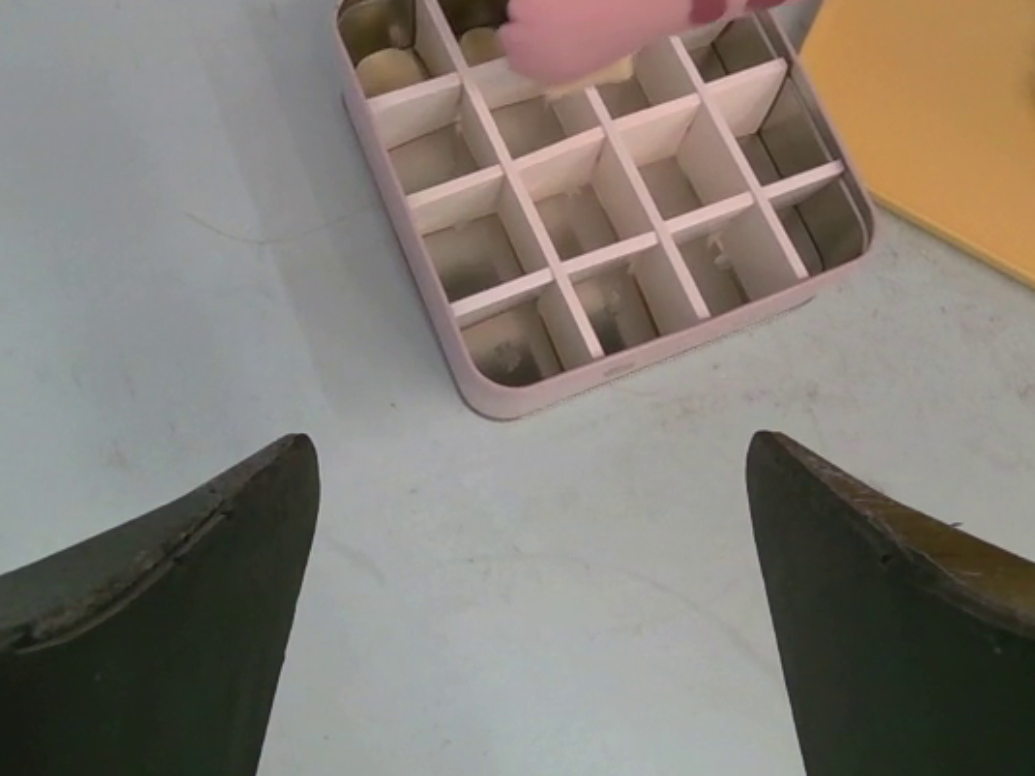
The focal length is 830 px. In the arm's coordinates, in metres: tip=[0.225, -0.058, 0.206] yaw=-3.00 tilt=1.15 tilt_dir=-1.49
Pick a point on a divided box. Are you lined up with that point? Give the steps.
Divided box: pixel (625, 215)
Spot straight below the gripper: (475, 517)
Gap right in the picture ≈ 0.060 m
Gap up in the picture ≈ 0.125 m
Picture right, in the arm's axes = (cos(yaw), sin(yaw)) = (cos(-3.00), sin(-3.00)) = (-0.990, -0.141)
Picture up, in the arm's axes = (-sin(yaw), cos(yaw)) = (0.141, -0.990)
Move = gap right × picture right + gap up × picture up = 0.060 × (-0.990, -0.141) + 0.125 × (0.141, -0.990) = (-0.042, -0.132) m
Goal = tip + move = (0.225, -0.058) + (-0.042, -0.132) = (0.183, -0.190) m
Distance to move = √((-0.042)² + (-0.132)²) = 0.139 m
Lined up (within 0.02 m)? 0.139 ≥ 0.02, so no
